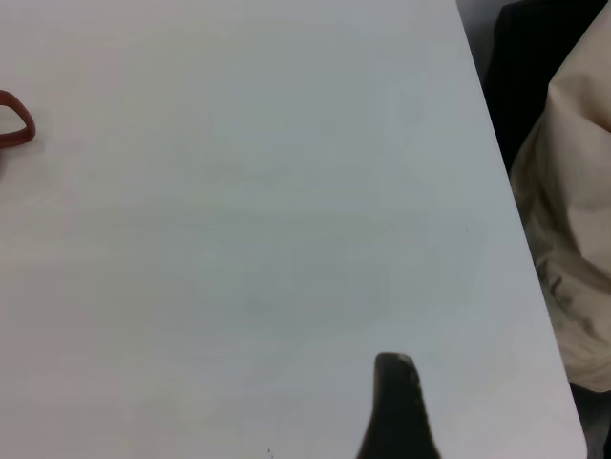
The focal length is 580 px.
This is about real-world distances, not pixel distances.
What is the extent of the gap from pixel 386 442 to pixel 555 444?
0.446 m

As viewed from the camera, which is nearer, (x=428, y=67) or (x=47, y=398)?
(x=47, y=398)

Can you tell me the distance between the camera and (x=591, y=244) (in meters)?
0.654

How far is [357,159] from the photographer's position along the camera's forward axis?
0.584 metres

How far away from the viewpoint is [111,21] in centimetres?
63.3

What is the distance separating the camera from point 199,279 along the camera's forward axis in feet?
1.650

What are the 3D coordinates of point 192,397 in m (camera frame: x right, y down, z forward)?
(-0.084, 0.127, 0.456)

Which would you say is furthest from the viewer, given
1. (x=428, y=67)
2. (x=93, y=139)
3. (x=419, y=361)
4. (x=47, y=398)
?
(x=428, y=67)

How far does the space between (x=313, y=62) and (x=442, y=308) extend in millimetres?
304

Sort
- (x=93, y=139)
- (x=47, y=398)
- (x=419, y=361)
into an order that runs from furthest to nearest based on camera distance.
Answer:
1. (x=93, y=139)
2. (x=419, y=361)
3. (x=47, y=398)

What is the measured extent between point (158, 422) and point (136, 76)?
34.9 centimetres

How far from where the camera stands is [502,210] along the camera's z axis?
576 millimetres

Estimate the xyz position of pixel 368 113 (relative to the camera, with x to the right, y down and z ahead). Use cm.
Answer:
(7.2, -12.8, 61.5)

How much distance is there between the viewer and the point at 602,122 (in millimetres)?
644

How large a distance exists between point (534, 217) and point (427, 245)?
0.242 meters

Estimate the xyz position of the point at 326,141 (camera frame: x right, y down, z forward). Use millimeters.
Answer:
(27, -95, 591)

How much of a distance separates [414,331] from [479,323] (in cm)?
6.0

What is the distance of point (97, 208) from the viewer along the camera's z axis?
0.524m

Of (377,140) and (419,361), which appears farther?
(377,140)

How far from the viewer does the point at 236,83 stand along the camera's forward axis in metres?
0.612

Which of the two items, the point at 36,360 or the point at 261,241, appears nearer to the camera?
the point at 36,360

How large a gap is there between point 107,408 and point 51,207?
7.41 inches

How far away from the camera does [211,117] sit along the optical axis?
58.8 centimetres
